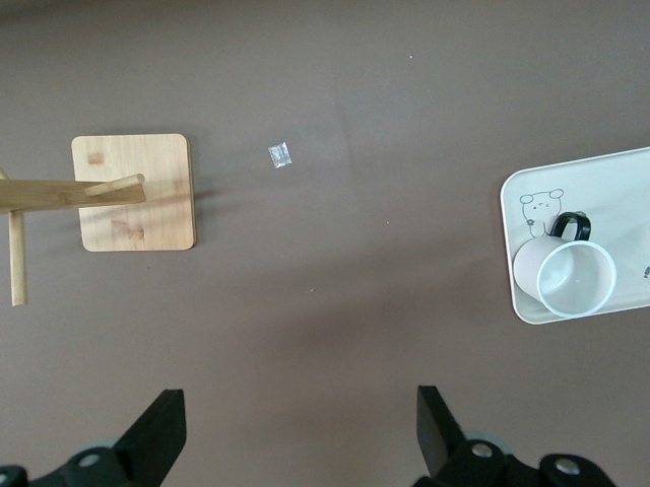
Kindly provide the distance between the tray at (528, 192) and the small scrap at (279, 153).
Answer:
Approx. 344 mm.
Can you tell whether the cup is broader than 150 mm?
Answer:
No.
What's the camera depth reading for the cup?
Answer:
Approx. 552 mm.
